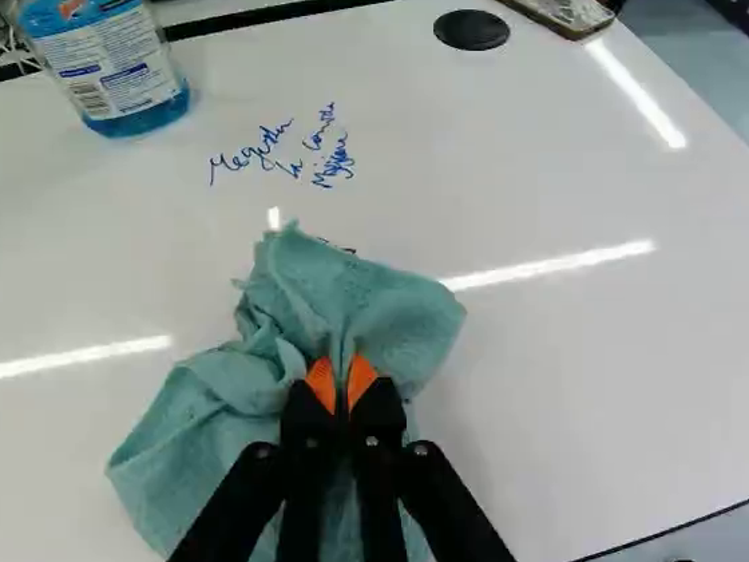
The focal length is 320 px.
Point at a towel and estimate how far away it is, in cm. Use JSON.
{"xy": [198, 430], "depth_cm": 18.1}
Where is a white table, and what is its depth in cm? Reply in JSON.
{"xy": [594, 369], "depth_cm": 21.4}
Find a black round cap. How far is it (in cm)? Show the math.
Location: (472, 28)
Edge pixels: (434, 30), (510, 30)
Size in the image = 510 - 434 = 76 px
True size: about 9.1 cm
Depth = focal length * true size / size in the image = 320 * 9.1 / 76 = 38.3 cm
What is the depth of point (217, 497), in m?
0.106
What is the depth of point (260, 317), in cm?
19.6
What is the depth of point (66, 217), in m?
0.290
